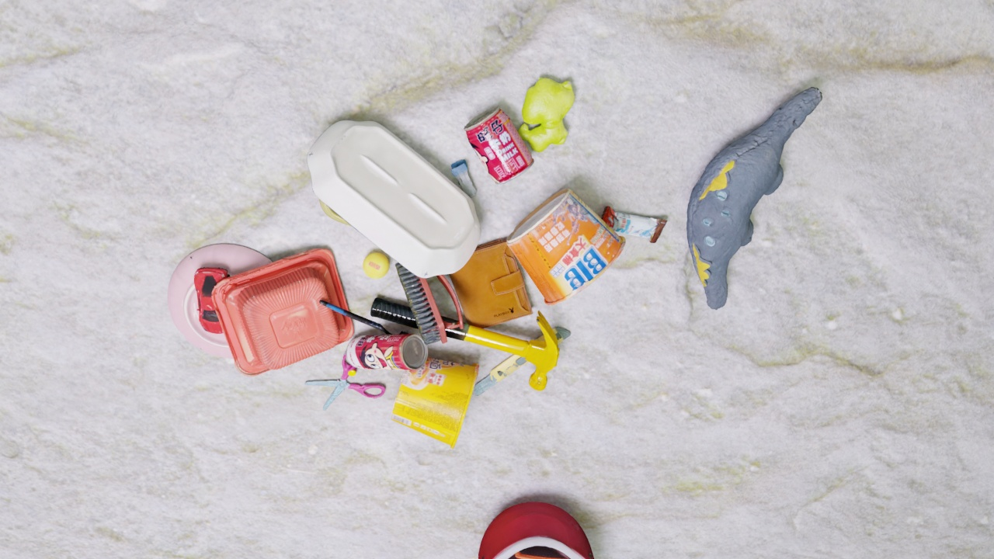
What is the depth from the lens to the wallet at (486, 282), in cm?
110.8
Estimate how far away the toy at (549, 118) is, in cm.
101.3
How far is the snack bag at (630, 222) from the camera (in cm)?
108.5
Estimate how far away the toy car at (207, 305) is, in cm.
104.9
